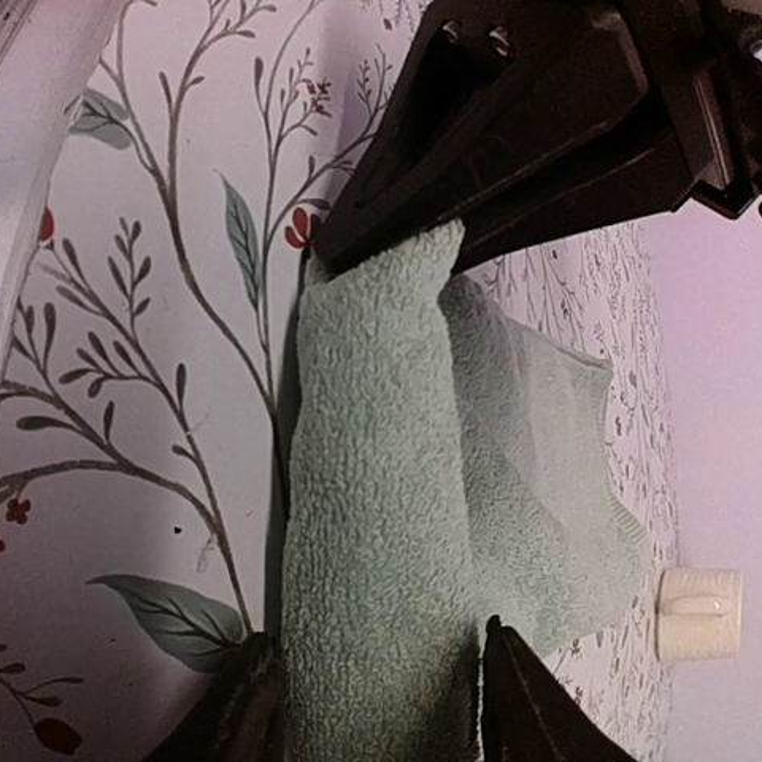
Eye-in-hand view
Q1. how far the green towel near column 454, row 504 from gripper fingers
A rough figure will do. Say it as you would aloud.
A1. three centimetres

